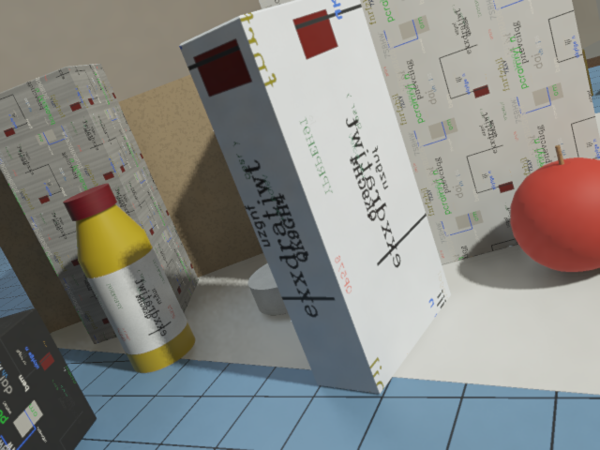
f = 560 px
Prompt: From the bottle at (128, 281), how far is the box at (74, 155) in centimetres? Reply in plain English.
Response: That's roughly 11.6 centimeters.

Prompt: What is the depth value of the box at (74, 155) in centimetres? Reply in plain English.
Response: 40.8 centimeters from the camera.

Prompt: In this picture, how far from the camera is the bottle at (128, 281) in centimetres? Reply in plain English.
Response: 35.4 centimeters from the camera.

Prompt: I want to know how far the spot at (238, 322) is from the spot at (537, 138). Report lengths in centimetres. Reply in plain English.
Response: They're about 22.9 centimeters apart.

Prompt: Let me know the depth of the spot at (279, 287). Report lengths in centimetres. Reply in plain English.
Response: About 27.1 centimeters.

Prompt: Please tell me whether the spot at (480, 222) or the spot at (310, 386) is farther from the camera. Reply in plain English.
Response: The spot at (480, 222).

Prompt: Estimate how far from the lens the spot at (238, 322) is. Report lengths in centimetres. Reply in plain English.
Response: Its depth is about 39.7 centimeters.

